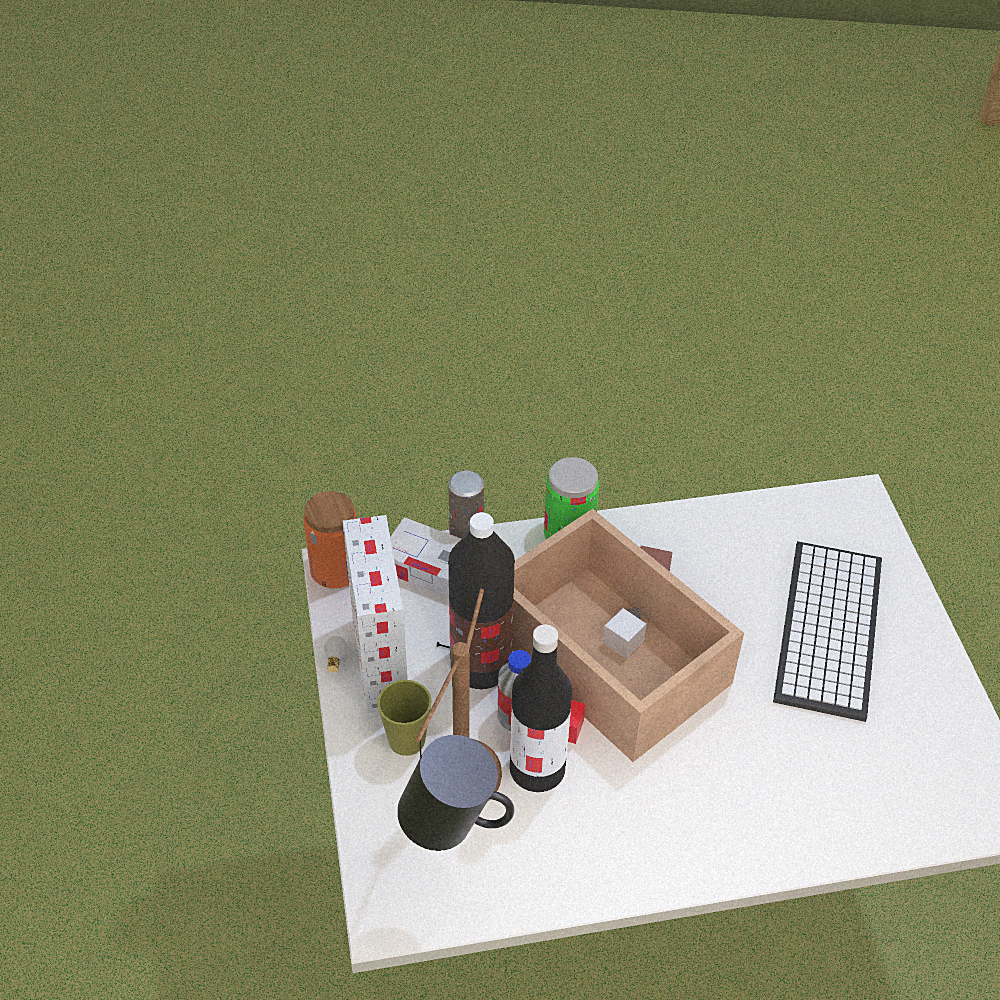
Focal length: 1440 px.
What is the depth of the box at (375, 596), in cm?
196.6
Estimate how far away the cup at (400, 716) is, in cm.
194.7
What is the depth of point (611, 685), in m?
1.899
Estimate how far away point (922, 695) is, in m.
2.040
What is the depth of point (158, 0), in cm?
485.4
